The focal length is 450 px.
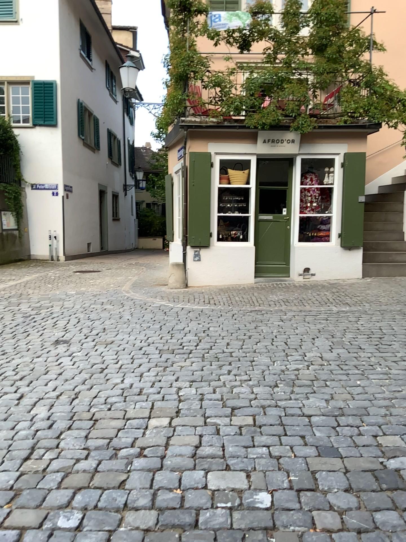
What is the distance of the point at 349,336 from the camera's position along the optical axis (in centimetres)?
478

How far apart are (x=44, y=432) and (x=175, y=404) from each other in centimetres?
88

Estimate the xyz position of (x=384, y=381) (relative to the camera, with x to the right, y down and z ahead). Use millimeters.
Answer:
(1422, 877, 3529)

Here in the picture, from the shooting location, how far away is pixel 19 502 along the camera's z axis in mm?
2158

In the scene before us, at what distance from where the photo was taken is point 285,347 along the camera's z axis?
4.48m

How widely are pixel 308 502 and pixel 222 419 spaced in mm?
917

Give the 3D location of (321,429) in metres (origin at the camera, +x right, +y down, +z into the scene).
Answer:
(0.73, 0.99, 2.79)

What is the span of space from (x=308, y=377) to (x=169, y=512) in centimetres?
192

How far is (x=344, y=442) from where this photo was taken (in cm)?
263

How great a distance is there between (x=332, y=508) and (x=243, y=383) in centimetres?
154

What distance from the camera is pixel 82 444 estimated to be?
8.76 ft

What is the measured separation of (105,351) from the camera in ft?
14.6

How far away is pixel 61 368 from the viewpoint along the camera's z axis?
3.99 m

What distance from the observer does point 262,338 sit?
479 cm

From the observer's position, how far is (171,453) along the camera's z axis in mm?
2549

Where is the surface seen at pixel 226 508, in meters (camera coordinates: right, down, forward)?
(0.10, 1.10, 2.07)
